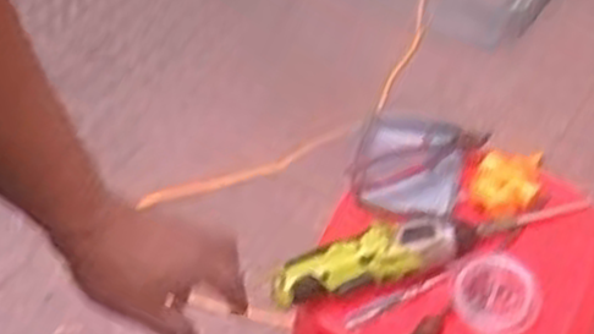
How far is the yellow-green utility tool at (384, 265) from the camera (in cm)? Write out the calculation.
Edges: (273, 280), (476, 230)
Real size across the view ~ 20.2 cm
Apparent size = sqrt((476 - 273)**2 + (280 - 230)**2) = 209 px
Focal length ~ 970 px
Depth = focal length * real size / apparent size = 970 * 20.2 / 209 = 93.8 cm
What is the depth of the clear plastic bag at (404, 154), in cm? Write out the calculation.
Edges: (350, 164), (464, 164)
Real size across the view ~ 12.0 cm
Apparent size = 464 - 350 = 114 px
Depth = focal length * real size / apparent size = 970 * 12.0 / 114 = 102.1 cm
